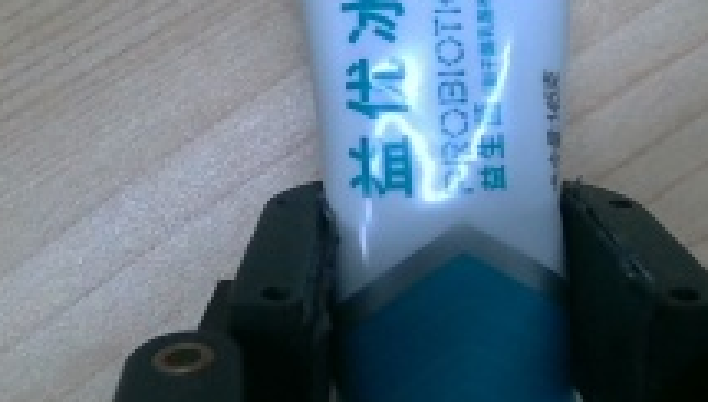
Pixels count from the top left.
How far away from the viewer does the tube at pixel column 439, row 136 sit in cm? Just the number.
8.2

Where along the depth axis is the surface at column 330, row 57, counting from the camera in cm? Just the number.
8.5

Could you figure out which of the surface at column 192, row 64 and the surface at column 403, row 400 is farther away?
surface at column 192, row 64

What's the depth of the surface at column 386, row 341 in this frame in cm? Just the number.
8.1

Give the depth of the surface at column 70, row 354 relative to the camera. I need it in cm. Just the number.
11.4

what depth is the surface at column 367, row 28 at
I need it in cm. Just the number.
8.4

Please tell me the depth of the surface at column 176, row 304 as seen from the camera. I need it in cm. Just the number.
11.4

